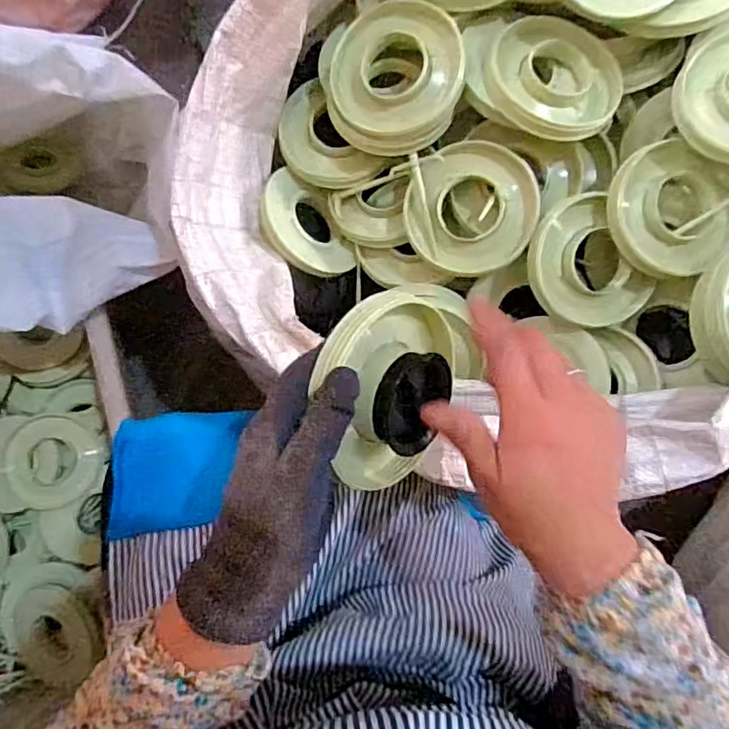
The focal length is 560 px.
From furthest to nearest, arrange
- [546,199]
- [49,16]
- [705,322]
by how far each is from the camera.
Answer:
[49,16]
[546,199]
[705,322]

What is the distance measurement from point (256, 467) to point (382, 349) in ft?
0.382

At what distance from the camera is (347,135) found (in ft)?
1.890

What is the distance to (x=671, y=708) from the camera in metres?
0.307

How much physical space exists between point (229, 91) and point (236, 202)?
0.106 metres

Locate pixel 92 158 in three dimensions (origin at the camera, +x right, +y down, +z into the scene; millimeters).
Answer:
(-492, -371, 970)

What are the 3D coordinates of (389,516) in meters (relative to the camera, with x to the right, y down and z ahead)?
(0.020, 0.134, 0.502)

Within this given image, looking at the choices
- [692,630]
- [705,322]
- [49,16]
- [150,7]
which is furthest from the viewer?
[150,7]

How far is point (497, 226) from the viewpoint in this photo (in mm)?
569

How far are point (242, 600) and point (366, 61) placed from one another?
50.2 cm

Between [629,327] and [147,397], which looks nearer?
[629,327]

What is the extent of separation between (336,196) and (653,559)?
45.9 cm

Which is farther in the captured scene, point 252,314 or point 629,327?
point 629,327

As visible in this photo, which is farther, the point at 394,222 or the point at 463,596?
the point at 394,222

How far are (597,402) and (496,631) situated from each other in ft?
0.793

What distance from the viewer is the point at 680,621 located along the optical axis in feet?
0.994

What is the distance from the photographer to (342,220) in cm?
62.4

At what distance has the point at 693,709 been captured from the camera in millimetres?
307

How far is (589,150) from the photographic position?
597mm

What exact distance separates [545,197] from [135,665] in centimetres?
53.6

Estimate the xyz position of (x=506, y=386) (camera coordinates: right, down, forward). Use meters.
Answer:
(0.075, 0.011, 0.304)

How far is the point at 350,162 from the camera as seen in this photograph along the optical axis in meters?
0.602

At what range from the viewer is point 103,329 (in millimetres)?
649
